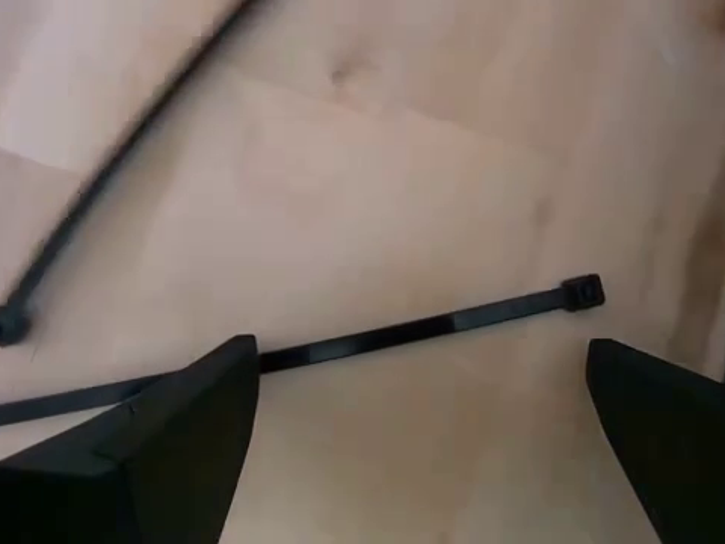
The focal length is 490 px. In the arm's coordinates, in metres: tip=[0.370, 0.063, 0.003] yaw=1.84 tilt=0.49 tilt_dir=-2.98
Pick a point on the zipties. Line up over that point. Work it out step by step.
Zipties: at (428, 325)
Going straight down, the gripper lands at: (430, 361)
Error right in the image ~ 0.000 m
Error up in the image ~ 0.008 m
Image right, in the arm's axes = (cos(yaw), sin(yaw)) = (cos(1.84), sin(1.84)) = (-0.266, 0.964)
Image up, in the arm's axes = (-sin(yaw), cos(yaw)) = (-0.964, -0.266)
Move = error right * image right + error up * image up = 0.000 * (-0.266, 0.964) + 0.008 * (-0.964, -0.266) = (-0.008, -0.002) m
Target = tip + move = (0.370, 0.063) + (-0.008, -0.002) = (0.362, 0.061) m
Distance to move = sqrt((-0.008)**2 + (-0.002)**2) = 0.008 m
Already lined up (within 0.02 m)? 0.008 < 0.02, so yes
